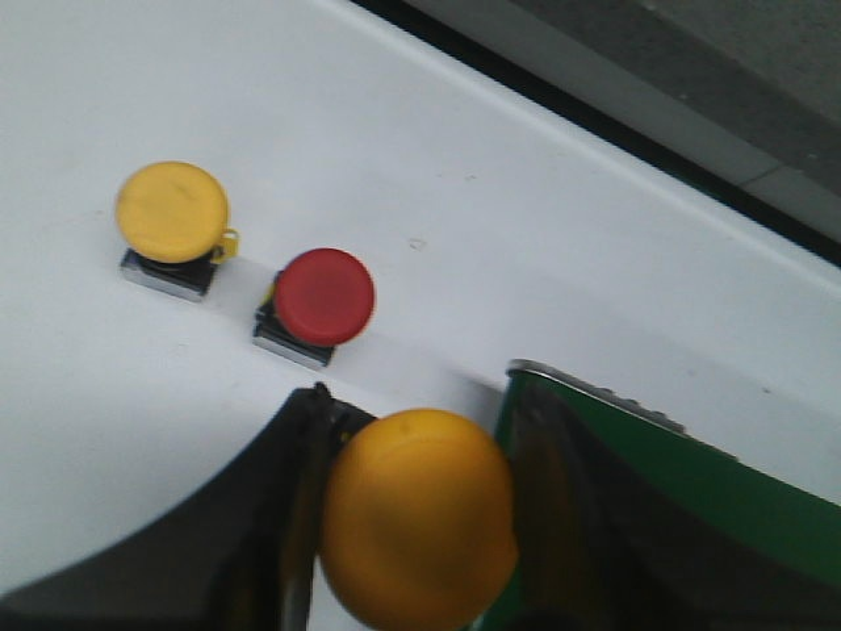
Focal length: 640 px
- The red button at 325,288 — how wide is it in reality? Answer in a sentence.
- Width-wise, the red button at 325,288 comes in at 3.7 centimeters.
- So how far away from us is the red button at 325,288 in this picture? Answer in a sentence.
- The z-distance from the camera to the red button at 325,288 is 24.3 centimeters.
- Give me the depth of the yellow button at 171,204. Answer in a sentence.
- The yellow button at 171,204 appears at a camera distance of 23.2 centimeters.
